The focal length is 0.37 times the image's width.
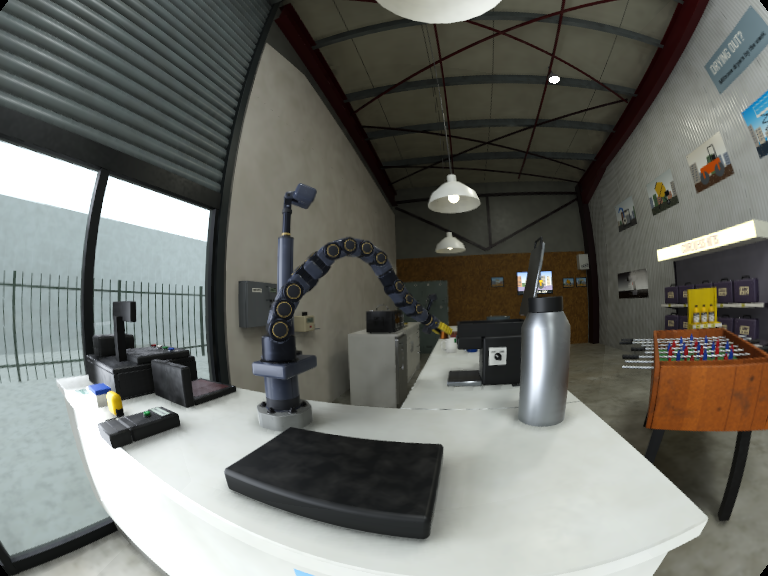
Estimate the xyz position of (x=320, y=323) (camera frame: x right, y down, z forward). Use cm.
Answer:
(-75.8, 42.4, 333.2)

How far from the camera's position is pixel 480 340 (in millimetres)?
1044

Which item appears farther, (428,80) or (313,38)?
(428,80)

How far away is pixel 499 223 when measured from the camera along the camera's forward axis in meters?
7.006

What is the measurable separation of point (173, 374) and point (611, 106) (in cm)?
685.3

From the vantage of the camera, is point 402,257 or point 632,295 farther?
point 402,257

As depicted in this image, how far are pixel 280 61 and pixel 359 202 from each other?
9.343ft

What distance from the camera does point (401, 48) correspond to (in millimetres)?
3138

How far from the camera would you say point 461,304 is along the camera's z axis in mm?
7159

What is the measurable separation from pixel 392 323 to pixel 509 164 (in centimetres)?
536.9

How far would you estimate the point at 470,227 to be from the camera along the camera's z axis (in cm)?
720.4

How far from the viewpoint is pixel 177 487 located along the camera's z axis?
1.099 feet

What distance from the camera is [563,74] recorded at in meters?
3.099

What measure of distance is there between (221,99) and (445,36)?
3.186 meters

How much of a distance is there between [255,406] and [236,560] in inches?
21.69

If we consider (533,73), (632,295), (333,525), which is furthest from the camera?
(632,295)

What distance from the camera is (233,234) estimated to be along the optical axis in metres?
1.957

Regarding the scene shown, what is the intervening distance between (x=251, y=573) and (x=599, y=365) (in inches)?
217.65

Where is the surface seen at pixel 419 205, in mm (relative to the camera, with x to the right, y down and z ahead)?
(976, -2269, 7586)

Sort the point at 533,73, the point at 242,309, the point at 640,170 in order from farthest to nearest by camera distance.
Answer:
the point at 640,170 > the point at 533,73 > the point at 242,309

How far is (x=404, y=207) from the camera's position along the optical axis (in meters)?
7.692

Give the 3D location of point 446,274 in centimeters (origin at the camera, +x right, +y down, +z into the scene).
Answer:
(162.6, -35.1, 729.6)

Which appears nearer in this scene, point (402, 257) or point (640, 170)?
point (640, 170)
